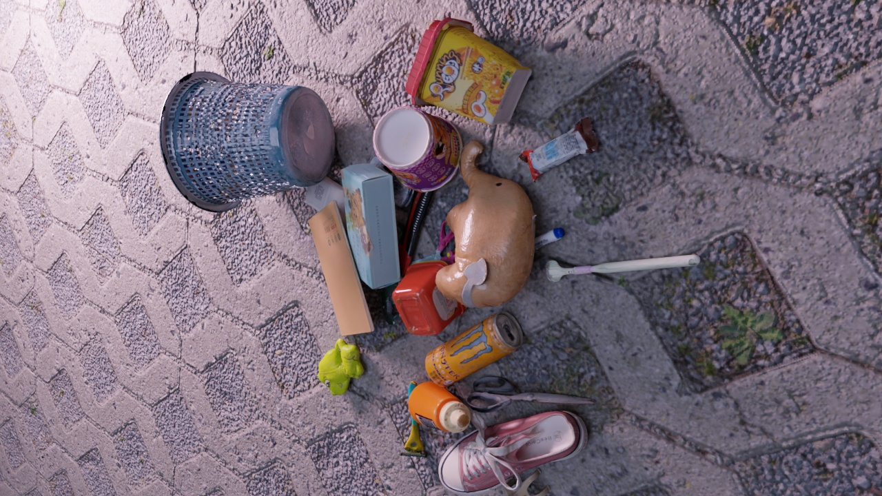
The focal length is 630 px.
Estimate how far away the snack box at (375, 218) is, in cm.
93.4
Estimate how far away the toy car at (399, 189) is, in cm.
94.9
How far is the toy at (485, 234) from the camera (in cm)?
83.4
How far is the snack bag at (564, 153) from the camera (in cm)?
79.4
